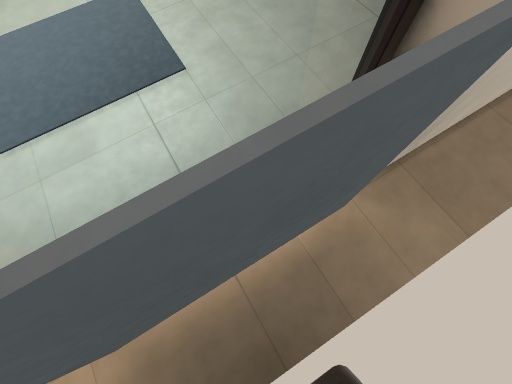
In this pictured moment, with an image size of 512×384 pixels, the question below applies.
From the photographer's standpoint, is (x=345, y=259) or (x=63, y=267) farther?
(x=345, y=259)

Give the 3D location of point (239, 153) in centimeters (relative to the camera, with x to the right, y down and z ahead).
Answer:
(-1.3, -3.1, 18.5)

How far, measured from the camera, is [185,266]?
0.35 m

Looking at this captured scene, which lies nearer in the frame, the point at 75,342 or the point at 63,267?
the point at 63,267

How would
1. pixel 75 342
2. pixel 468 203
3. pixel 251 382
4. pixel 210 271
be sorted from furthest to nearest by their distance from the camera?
1. pixel 468 203
2. pixel 251 382
3. pixel 210 271
4. pixel 75 342

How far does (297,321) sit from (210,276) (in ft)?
1.78

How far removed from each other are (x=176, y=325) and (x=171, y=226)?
93.2 centimetres

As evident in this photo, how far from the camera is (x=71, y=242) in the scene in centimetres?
16.5

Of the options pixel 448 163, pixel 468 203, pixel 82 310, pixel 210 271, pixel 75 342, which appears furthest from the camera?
pixel 448 163

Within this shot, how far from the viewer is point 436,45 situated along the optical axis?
21.8 centimetres

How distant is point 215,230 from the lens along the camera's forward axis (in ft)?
0.94

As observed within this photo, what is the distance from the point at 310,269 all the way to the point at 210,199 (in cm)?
90.4

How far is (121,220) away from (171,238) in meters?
0.07

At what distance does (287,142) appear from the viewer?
0.19 meters

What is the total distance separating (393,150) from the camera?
0.50 meters

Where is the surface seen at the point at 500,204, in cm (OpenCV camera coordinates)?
(111.8, 5.7, 106.8)

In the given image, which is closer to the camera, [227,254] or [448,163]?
[227,254]

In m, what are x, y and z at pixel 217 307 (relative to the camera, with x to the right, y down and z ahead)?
(-0.159, 0.476, 0.962)

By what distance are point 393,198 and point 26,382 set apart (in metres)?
1.30

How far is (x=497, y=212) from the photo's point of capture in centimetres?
105.5

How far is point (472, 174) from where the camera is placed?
1.12 metres

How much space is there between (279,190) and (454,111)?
0.99 meters

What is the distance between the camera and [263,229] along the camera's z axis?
0.45 m
